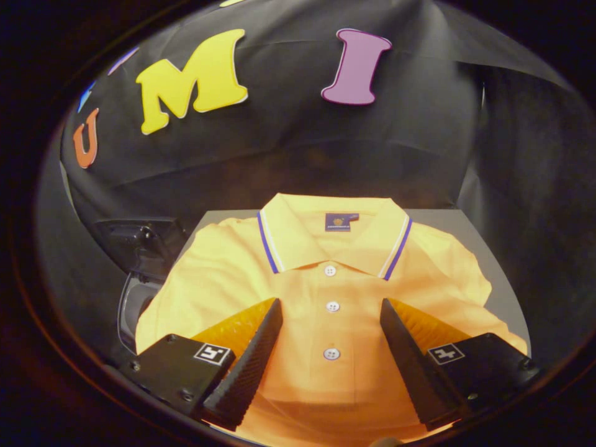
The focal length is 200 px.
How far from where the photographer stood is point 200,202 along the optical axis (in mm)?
652

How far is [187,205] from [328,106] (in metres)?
0.598

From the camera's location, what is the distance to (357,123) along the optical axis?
461 mm

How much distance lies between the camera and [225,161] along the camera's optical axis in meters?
0.544

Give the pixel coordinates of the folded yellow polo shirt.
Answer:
(329, 285)

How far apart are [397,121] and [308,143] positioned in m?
0.261

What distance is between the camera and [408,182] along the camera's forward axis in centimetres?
55.0

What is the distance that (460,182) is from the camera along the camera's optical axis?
0.467 meters

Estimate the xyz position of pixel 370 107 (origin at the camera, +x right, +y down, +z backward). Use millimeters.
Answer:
(176, -357, -419)

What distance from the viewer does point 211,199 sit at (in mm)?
646

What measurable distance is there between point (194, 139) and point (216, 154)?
0.093 m

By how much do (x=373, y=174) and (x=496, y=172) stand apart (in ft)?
1.253

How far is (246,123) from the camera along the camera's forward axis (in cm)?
45.8

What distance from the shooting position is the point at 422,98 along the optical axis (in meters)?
0.352

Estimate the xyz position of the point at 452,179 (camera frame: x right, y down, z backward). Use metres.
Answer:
(0.482, -0.169, -0.479)

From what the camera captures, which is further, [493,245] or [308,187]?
[308,187]

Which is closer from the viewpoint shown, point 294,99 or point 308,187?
point 294,99
